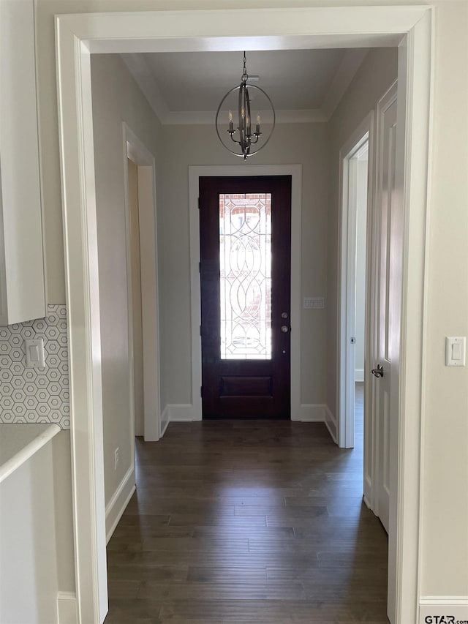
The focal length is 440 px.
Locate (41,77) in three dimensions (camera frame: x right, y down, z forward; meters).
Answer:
(-0.73, -0.89, 1.65)

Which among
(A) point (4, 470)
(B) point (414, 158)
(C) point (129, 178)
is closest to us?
(A) point (4, 470)

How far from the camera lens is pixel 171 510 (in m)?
2.71

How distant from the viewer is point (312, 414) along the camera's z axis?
427cm

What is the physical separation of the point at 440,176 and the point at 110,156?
178 centimetres

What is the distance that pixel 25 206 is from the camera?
1.59 m

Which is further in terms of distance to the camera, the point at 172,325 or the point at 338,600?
the point at 172,325

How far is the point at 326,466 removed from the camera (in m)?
3.29

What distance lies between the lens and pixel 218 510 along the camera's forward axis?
269cm

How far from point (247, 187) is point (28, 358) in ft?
9.42

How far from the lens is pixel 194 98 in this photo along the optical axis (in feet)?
12.0

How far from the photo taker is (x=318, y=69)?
3141mm

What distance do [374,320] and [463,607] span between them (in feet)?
4.76

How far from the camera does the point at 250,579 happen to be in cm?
209

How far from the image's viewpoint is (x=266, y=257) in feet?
13.6

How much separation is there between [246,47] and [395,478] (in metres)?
1.81

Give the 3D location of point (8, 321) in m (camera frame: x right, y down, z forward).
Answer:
(-0.76, 0.03, 1.48)

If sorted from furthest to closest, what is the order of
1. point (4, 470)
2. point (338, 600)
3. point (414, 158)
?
point (338, 600)
point (414, 158)
point (4, 470)

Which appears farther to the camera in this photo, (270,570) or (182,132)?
(182,132)

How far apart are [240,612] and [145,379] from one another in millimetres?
2143

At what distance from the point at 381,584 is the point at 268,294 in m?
2.58

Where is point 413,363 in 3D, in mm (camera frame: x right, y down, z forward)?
(692, 200, 1687)

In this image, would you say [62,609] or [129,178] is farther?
[129,178]
